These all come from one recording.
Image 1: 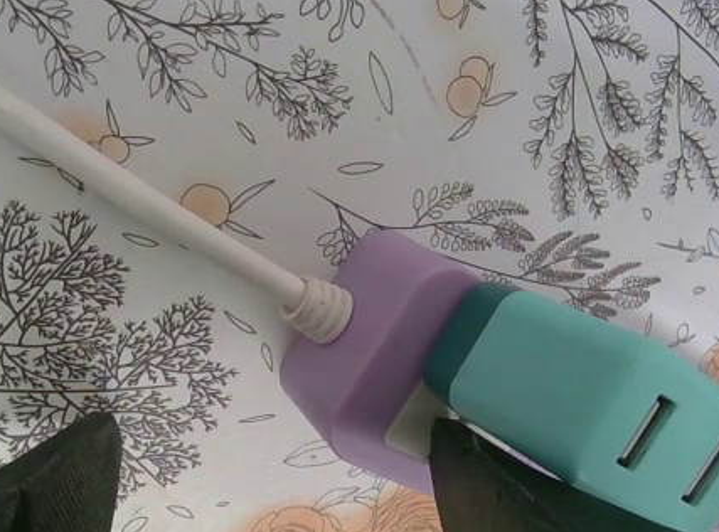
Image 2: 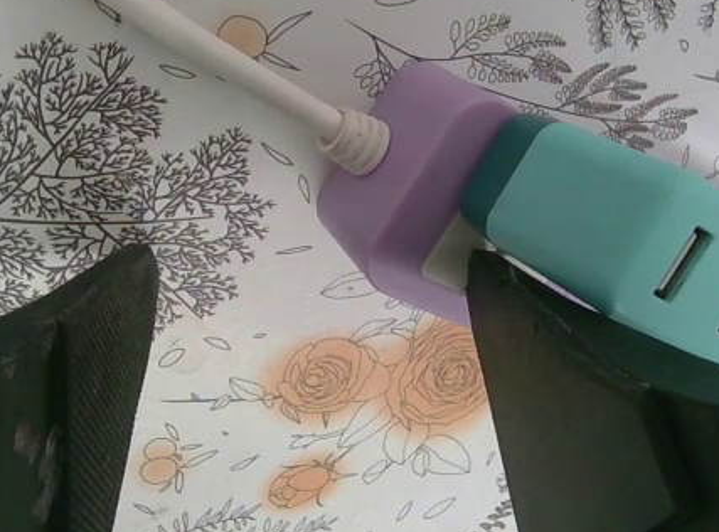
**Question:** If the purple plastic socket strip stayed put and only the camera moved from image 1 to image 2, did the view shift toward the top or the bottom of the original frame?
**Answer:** the bottom

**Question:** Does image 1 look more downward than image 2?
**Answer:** no

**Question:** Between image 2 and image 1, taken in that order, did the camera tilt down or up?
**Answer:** up

